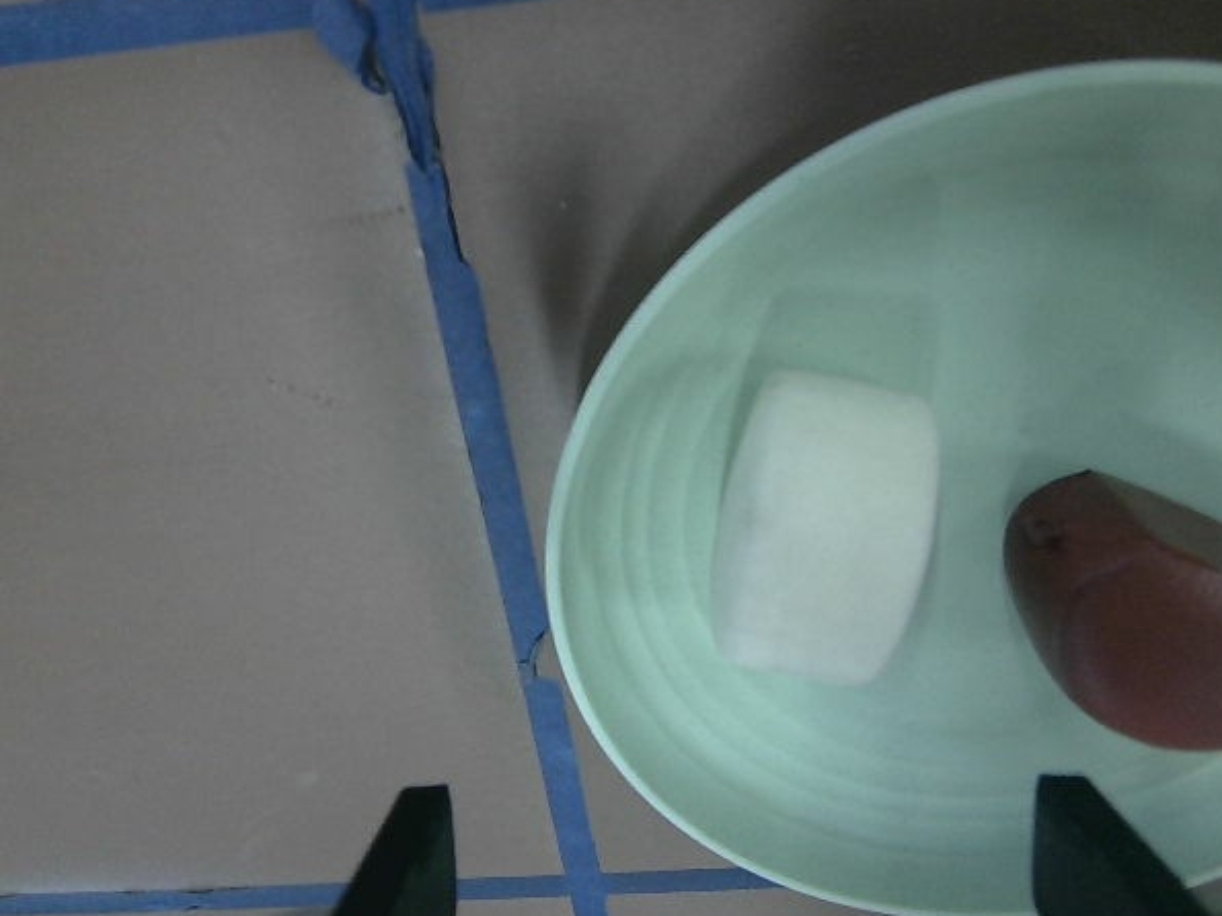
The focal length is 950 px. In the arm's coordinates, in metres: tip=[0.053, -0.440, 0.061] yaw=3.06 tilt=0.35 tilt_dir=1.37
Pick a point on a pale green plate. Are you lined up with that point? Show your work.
Pale green plate: at (1027, 276)
Going straight down, the gripper lands at: (729, 586)
Gap right in the image ≈ 0.055 m
Gap up in the image ≈ 0.074 m
Image right, in the arm's axes = (cos(yaw), sin(yaw)) = (cos(3.06), sin(3.06)) = (-0.997, 0.082)
Image up, in the arm's axes = (-sin(yaw), cos(yaw)) = (-0.082, -0.997)
Move = gap right × image right + gap up × image up = 0.055 × (-0.997, 0.082) + 0.074 × (-0.082, -0.997) = (-0.061, -0.069) m
Goal = tip + move = (0.053, -0.440) + (-0.061, -0.069) = (-0.008, -0.509) m
Distance to move = √((-0.061)² + (-0.069)²) = 0.092 m
Lined up (within 0.02 m)? 0.092 ≥ 0.02, so no
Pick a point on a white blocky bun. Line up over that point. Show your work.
White blocky bun: at (828, 522)
Going straight down, the gripper lands at: (729, 586)
Gap right in the image ≈ 0.017 m
Gap up in the image ≈ 0.039 m
Image right, in the arm's axes = (cos(yaw), sin(yaw)) = (cos(3.06), sin(3.06)) = (-0.997, 0.082)
Image up, in the arm's axes = (-sin(yaw), cos(yaw)) = (-0.082, -0.997)
Move = gap right × image right + gap up × image up = 0.017 × (-0.997, 0.082) + 0.039 × (-0.082, -0.997) = (-0.020, -0.037) m
Goal = tip + move = (0.053, -0.440) + (-0.020, -0.037) = (0.033, -0.477) m
Distance to move = √((-0.020)² + (-0.037)²) = 0.042 m
Lined up before the move (within 0.02 m)? 0.042 ≥ 0.02, so no
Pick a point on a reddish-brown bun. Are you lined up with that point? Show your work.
Reddish-brown bun: at (1161, 627)
Going straight down, the gripper lands at: (729, 586)
Gap right in the image ≈ 0.077 m
Gap up in the image ≈ 0.018 m, after correcting for the viewing angle (in raw pixels, the point is below the landing spot)
Image right, in the arm's axes = (cos(yaw), sin(yaw)) = (cos(3.06), sin(3.06)) = (-0.997, 0.082)
Image up, in the arm's axes = (-sin(yaw), cos(yaw)) = (-0.082, -0.997)
Move = gap right × image right + gap up × image up = 0.077 × (-0.997, 0.082) + 0.018 × (-0.082, -0.997) = (-0.078, -0.012) m
Goal = tip + move = (0.053, -0.440) + (-0.078, -0.012) = (-0.025, -0.452) m
Distance to move = √((-0.078)² + (-0.012)²) = 0.079 m
Lined up (within 0.02 m)? 0.079 ≥ 0.02, so no
